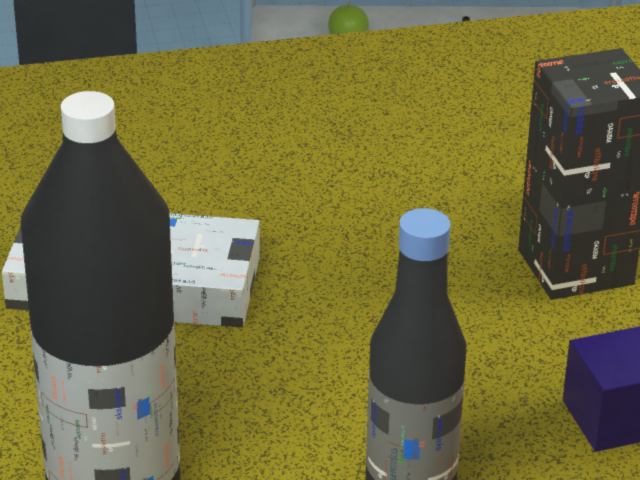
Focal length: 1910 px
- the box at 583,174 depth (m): 1.39
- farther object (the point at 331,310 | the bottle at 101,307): point at 331,310
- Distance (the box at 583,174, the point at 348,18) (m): 1.88
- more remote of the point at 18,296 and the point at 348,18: point at 348,18
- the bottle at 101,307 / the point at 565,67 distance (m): 0.45
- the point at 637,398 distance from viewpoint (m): 1.30
